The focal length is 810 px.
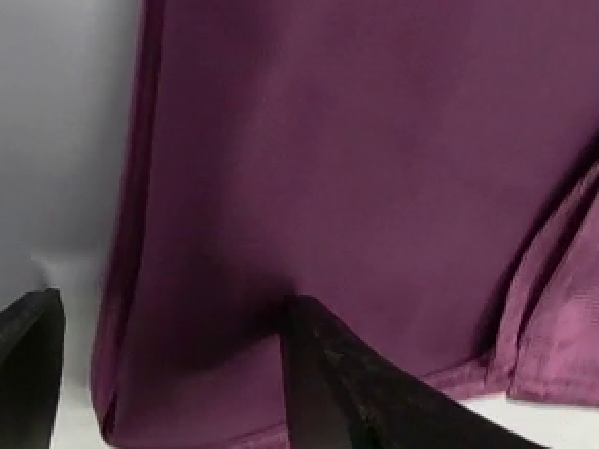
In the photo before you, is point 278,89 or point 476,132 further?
point 476,132

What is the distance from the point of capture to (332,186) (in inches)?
5.56

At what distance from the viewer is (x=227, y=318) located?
0.500 ft

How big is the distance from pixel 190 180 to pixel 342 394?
48 millimetres

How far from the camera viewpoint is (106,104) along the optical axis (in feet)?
0.40

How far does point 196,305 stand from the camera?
147mm

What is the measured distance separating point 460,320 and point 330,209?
4.6cm

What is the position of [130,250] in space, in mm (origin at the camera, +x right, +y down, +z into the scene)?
(-29, 4, 137)

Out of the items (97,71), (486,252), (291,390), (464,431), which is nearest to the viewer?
(464,431)

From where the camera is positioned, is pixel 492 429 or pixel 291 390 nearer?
pixel 492 429

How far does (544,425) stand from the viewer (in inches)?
8.85

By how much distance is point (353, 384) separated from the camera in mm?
100

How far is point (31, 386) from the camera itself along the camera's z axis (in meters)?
0.12

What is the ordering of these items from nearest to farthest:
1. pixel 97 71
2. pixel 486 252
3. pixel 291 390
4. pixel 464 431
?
pixel 464 431, pixel 97 71, pixel 291 390, pixel 486 252

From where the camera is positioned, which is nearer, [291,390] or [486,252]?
[291,390]

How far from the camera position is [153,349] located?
14.9 centimetres

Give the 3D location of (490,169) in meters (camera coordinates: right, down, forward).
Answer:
(0.034, -0.010, 0.149)

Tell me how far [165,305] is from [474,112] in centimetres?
6.3

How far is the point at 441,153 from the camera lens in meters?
0.14

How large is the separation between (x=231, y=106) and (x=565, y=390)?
11.5cm

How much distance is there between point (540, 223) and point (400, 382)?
6.8 cm

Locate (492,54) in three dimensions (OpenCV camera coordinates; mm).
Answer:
(31, -27, 135)
